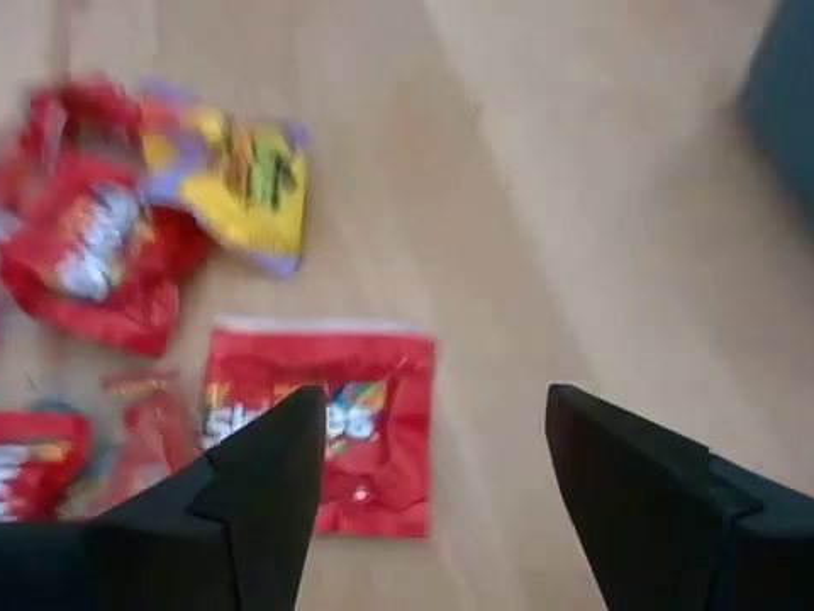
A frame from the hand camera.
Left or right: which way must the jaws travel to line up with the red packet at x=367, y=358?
Left, I think.

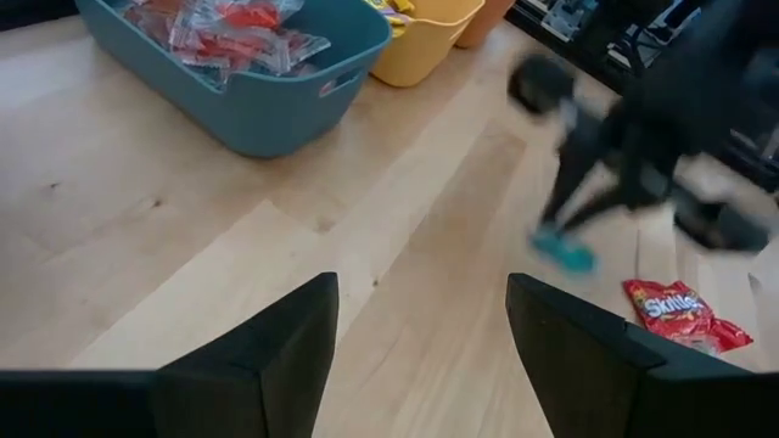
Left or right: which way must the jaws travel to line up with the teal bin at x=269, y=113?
Left, I think.

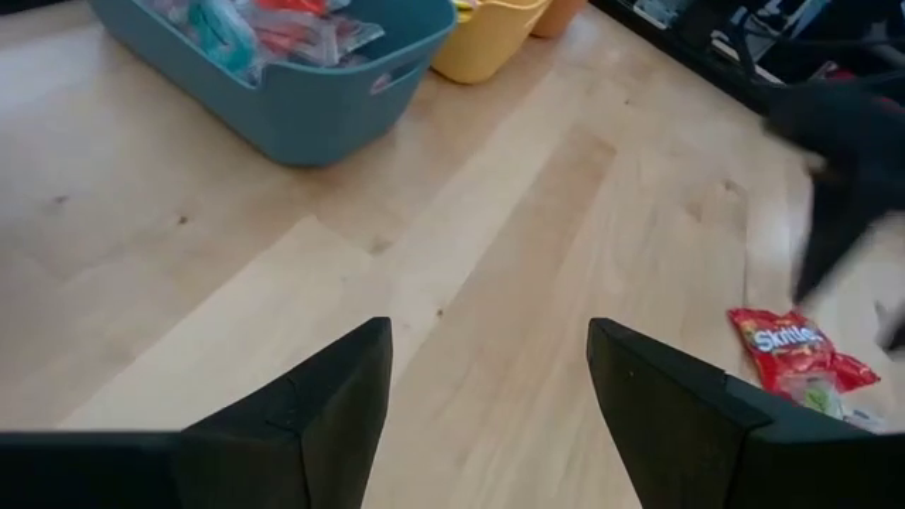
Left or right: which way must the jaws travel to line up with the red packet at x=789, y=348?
Right, I think.

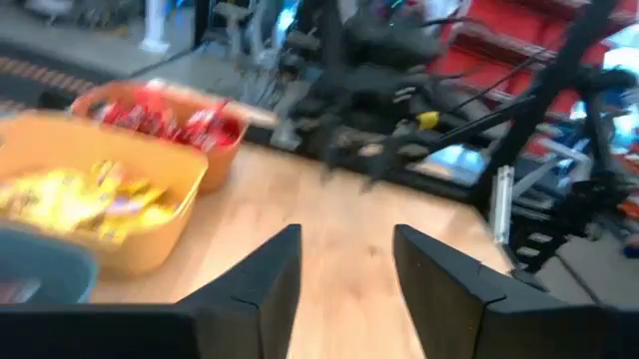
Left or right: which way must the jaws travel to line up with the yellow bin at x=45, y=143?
Left, I think.

